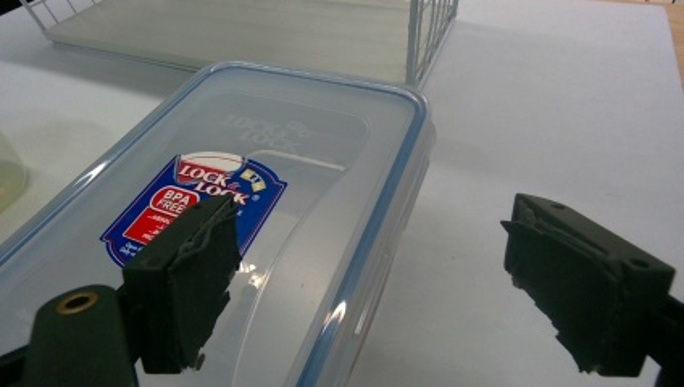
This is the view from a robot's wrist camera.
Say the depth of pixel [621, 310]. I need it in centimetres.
Around 6.7 cm.
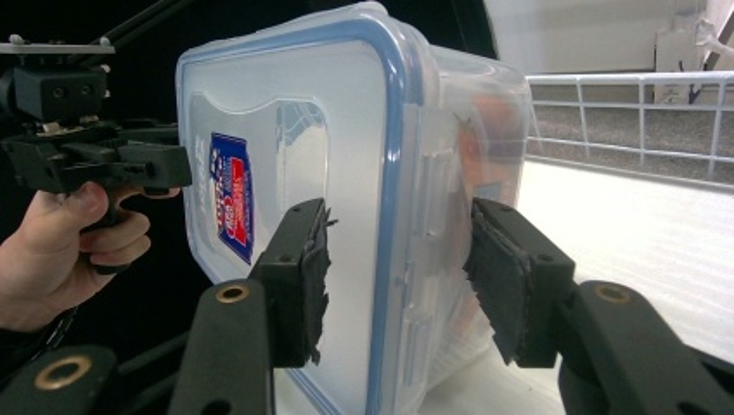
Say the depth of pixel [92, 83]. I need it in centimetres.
Around 24.7 cm.
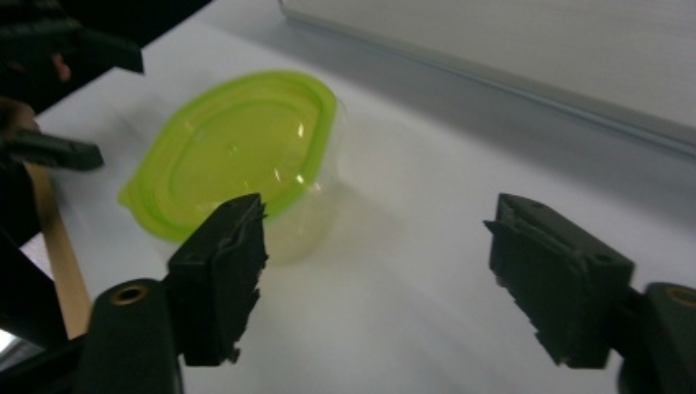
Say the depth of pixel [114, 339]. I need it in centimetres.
Around 5.6 cm.
